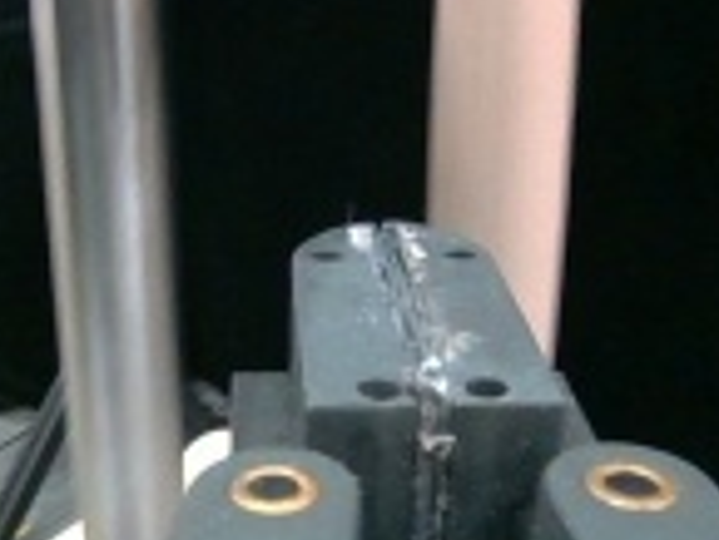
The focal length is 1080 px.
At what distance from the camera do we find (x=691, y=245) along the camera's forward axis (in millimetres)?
1204

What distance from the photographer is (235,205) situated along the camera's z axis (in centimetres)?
154.1

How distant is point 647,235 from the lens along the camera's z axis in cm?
122.8

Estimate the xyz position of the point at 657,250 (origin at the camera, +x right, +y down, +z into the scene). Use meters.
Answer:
(0.331, -0.023, 1.227)

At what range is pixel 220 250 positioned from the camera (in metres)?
1.59

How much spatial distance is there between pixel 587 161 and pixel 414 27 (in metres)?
0.26

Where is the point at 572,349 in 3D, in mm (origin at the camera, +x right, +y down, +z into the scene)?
(257, 96, 1329)

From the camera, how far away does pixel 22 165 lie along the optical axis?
1523mm

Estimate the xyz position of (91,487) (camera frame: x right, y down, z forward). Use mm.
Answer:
(-42, 34, 167)

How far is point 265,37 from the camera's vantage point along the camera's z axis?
1.41 meters

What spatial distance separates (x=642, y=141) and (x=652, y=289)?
173 millimetres

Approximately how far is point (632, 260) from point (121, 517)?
113.5cm

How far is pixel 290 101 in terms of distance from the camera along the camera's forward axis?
1.43m

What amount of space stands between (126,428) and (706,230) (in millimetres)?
1108

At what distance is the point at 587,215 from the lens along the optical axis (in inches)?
49.52

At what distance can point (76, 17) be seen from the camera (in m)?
0.14
